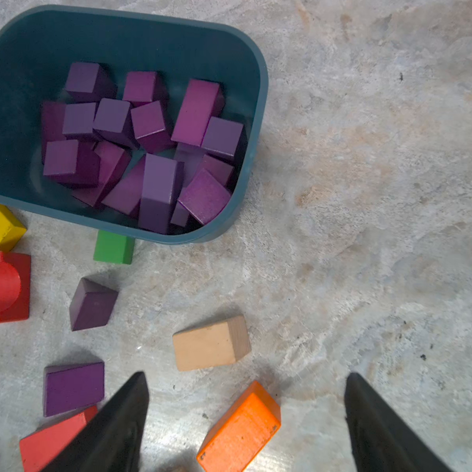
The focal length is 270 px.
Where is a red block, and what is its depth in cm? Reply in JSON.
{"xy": [5, 266], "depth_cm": 24.1}
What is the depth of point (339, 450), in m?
0.21
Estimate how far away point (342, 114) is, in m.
0.25
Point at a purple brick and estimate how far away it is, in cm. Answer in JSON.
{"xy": [73, 384], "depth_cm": 22.4}
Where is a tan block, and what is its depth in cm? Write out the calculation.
Position in the image: (215, 345)
Opposite edges: (175, 354), (248, 336)
Size in pixels = sqrt((248 - 175)^2 + (354 - 336)^2) = 75 px
True size ≈ 6.4 cm
Depth = focal length * true size / size in pixels = 270 * 6.4 / 75 = 23.0 cm
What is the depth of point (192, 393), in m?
0.22
